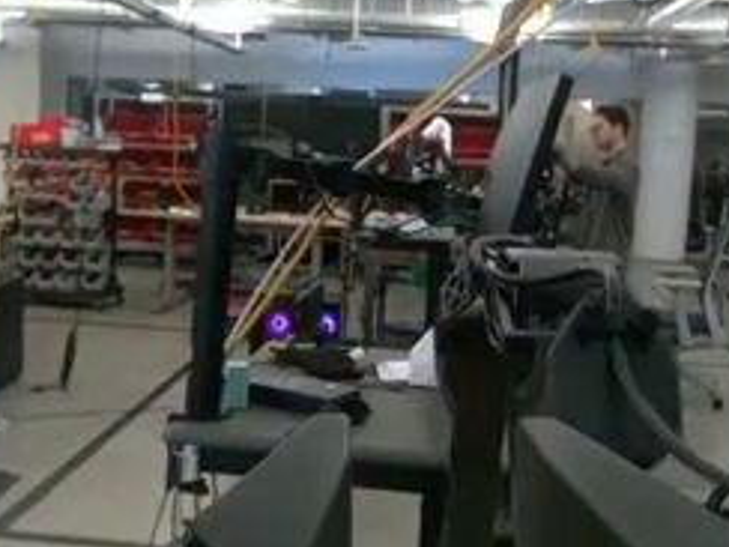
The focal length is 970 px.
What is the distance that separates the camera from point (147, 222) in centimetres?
547.0

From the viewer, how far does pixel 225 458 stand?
4.208 feet

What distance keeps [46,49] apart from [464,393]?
508.5 cm

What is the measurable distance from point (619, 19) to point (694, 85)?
0.518m

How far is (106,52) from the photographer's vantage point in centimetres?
534.0

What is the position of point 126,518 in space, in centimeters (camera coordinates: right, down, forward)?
(-80.1, 82.6, 323.8)

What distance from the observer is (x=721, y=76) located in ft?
16.724

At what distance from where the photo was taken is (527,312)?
513 millimetres

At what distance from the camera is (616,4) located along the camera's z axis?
201.39 inches

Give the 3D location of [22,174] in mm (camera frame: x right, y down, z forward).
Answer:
(-1866, -536, 5255)

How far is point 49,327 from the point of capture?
18.040ft

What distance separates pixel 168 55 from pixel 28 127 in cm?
85.7

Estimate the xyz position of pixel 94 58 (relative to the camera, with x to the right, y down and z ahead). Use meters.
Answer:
(-1.492, -1.184, 5.331)

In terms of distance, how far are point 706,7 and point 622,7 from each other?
1.372ft

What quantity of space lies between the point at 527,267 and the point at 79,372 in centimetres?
473.4

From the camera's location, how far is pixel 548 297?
51.5cm

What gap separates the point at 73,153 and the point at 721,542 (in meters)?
5.492

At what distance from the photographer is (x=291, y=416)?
137.3 centimetres
